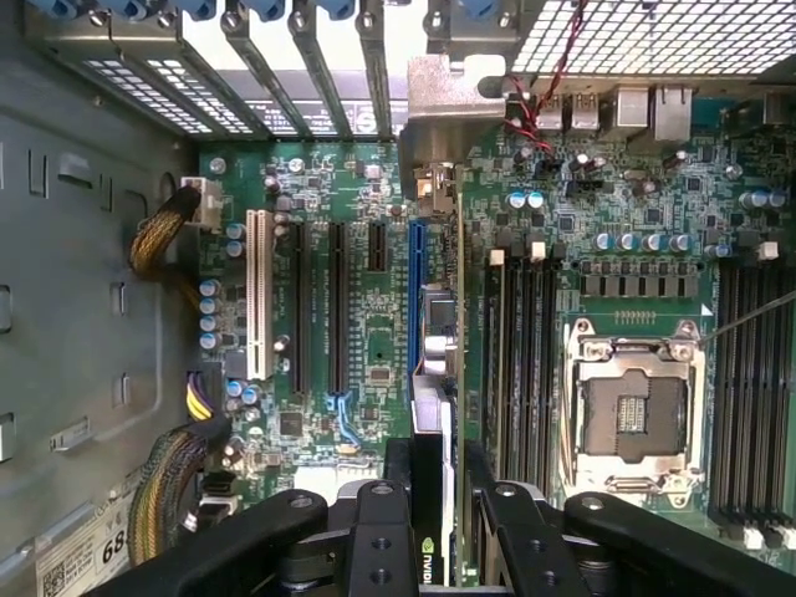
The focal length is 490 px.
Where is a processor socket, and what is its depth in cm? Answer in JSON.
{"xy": [634, 417], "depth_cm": 26.0}
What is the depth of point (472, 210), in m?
0.254
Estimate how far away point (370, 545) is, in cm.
8.7
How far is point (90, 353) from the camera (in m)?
0.183
